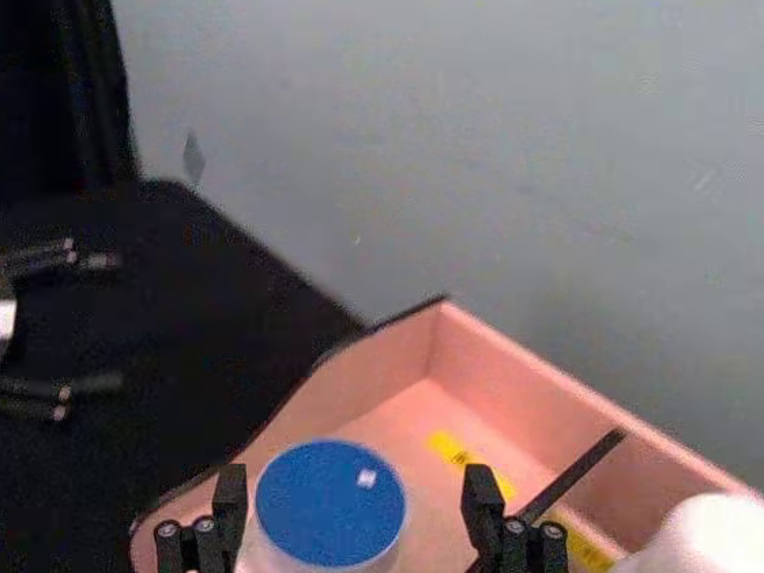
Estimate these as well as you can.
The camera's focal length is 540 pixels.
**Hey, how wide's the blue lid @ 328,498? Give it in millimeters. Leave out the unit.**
51

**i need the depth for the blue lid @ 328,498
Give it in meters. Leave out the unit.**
0.185

